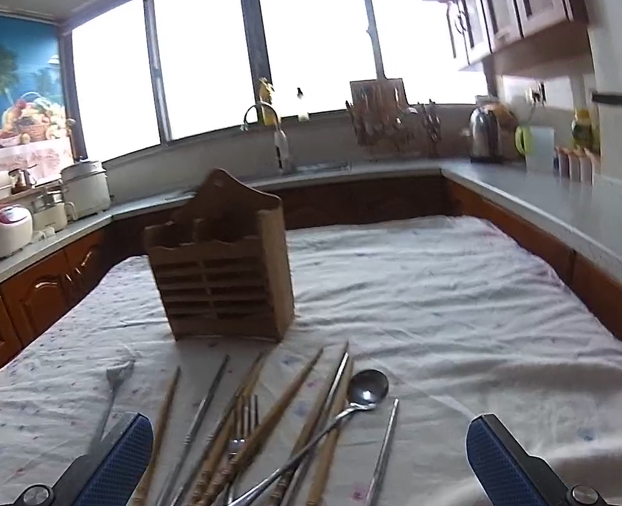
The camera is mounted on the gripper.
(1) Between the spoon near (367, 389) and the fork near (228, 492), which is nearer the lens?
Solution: The fork.
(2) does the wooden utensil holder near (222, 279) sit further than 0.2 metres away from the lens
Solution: Yep.
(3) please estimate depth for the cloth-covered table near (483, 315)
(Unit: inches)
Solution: Roughly 14.8 inches.
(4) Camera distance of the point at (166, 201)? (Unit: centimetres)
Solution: Roughly 156.5 centimetres.
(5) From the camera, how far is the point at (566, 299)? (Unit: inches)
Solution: Roughly 14.9 inches.
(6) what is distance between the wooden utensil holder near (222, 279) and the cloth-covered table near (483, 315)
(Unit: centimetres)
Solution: Roughly 28.6 centimetres.
